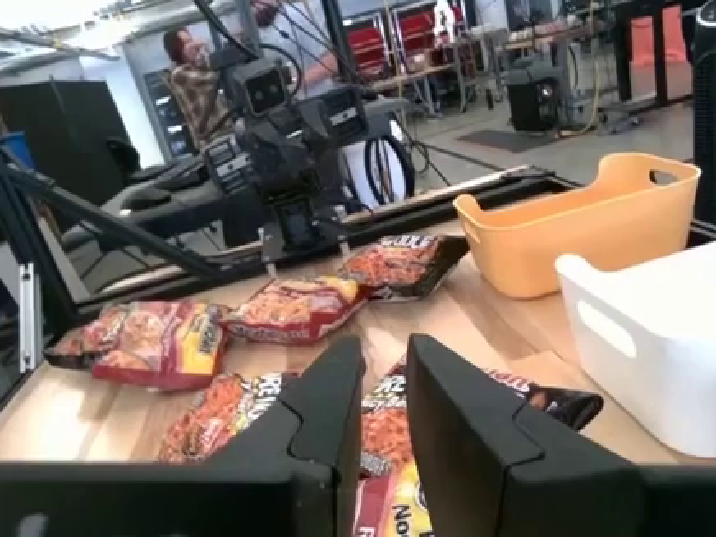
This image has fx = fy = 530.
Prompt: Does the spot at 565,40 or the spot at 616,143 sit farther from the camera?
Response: spot at 565,40

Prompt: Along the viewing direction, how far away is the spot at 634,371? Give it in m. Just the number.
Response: 0.31

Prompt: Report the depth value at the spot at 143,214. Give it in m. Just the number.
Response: 1.17

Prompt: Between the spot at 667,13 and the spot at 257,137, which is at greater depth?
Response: spot at 667,13

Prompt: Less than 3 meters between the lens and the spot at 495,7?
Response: No.

